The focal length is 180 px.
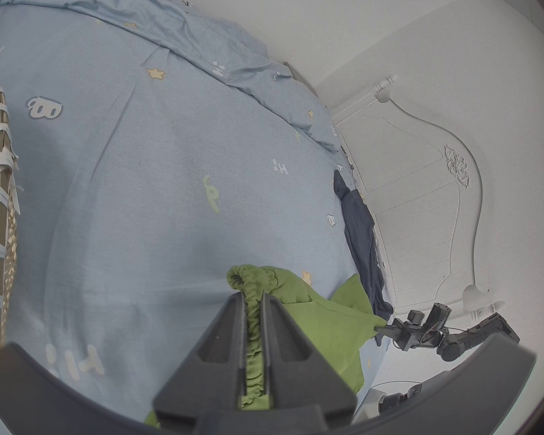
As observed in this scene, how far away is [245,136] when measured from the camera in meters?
0.32

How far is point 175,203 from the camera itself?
17.9 cm

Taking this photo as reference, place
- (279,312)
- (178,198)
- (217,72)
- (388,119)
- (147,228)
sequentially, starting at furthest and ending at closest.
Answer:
1. (388,119)
2. (217,72)
3. (178,198)
4. (147,228)
5. (279,312)

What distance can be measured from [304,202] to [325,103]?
133.5 cm

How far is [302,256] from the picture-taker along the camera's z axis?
333 millimetres

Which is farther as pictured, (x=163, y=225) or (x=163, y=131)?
(x=163, y=131)

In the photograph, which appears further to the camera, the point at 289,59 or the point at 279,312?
the point at 289,59

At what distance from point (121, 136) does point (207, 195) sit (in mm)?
130

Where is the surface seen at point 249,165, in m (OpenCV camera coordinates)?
(-0.039, -0.092, 0.301)

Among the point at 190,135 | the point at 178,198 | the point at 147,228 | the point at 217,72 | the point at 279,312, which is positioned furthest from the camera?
the point at 217,72

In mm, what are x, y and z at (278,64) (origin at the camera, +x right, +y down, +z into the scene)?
(37, -541, 492)

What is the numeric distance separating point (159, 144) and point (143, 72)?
0.509 feet

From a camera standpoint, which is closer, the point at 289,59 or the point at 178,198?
the point at 178,198

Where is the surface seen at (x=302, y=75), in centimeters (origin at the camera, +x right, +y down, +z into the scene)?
(29.7, -123.9, 125.7)

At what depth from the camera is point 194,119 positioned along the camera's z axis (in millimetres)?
237

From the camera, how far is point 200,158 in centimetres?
22.5

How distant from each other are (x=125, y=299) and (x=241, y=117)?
369mm

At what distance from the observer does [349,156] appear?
103.9 centimetres

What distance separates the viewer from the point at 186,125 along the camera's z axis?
0.725 feet

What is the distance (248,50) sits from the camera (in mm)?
395

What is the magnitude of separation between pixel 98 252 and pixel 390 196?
108.7 cm

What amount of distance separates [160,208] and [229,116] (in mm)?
245

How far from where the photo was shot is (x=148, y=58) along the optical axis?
192mm
